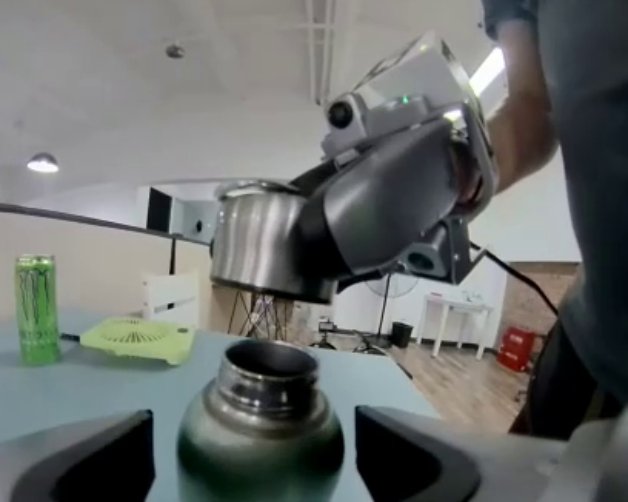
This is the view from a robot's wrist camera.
Question: Compute the depth of the spot at pixel x=451, y=248 in camera coordinates. Roughly is fine.
Answer: 6in

Question: Compute the depth of the spot at pixel x=294, y=111 in camera coordinates. Roughly is fine.
Answer: 135in

Question: Compute the depth of the spot at pixel x=444, y=190 in camera coordinates. Roughly is fine.
Answer: 4in

Question: Compute the depth of the spot at pixel x=159, y=213 in camera coordinates. Roughly is fine.
Answer: 157in

Question: Compute the depth of the spot at pixel x=271, y=151 in camera coordinates. Roughly is fine.
Answer: 135in

Question: Compute the depth of the spot at pixel x=106, y=233 in camera coordinates. Roughly is fine.
Answer: 22in

Question: Quick one: depth of the spot at pixel x=219, y=264? Roughly is fine.
Answer: 3in

